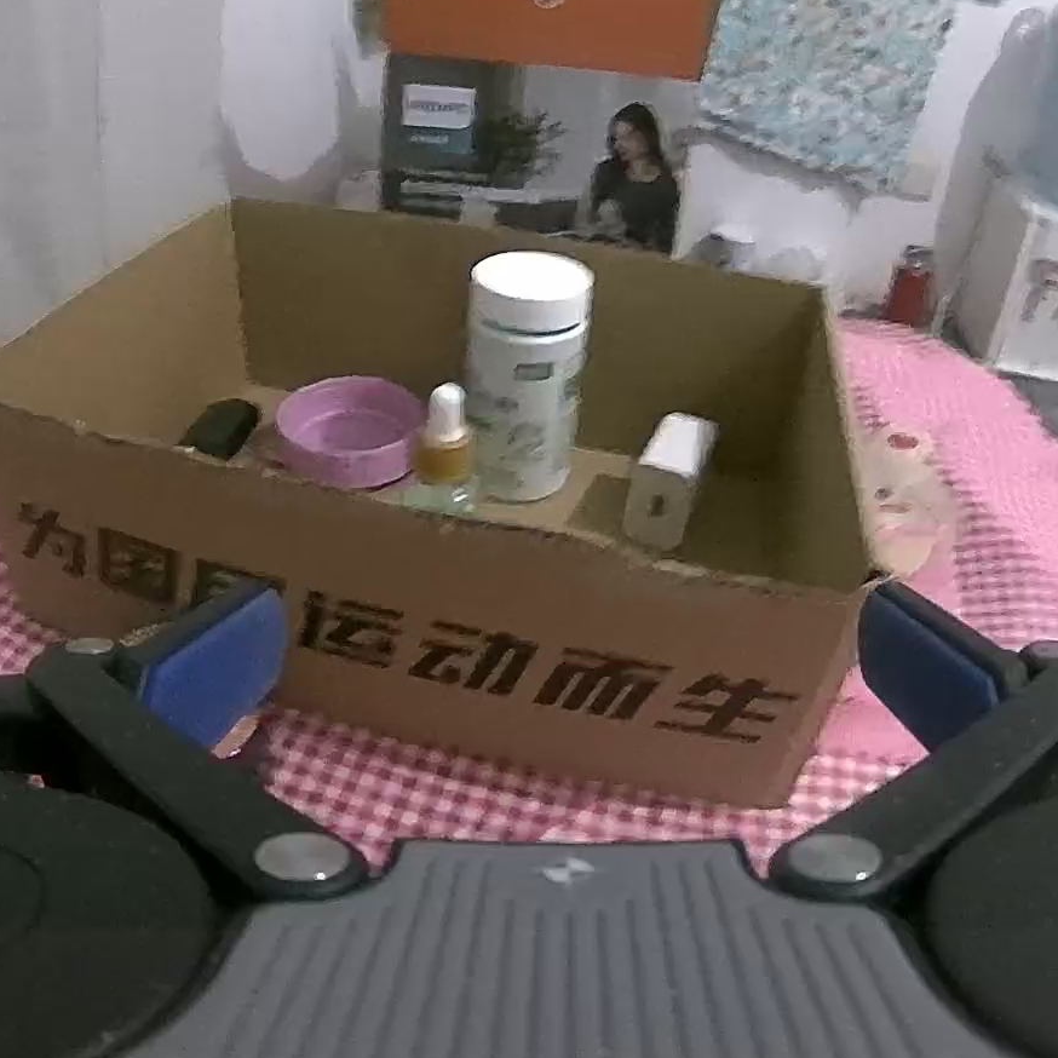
**When shrinking the frame from the right edge only, which survives the crop longest, the white charger plug or the small dropper bottle at pixel (444,449)?**
The small dropper bottle.

**Seen from the reverse side of a transparent slide of this photo, which side of the small dropper bottle at pixel (444,449) is the white charger plug on: right or left?**
Left.

**With pixel x increasing to the right, is the lilac bowl at pixel (348,431)'s x-coordinate minus the image centre's x positive or negative?**
Negative.

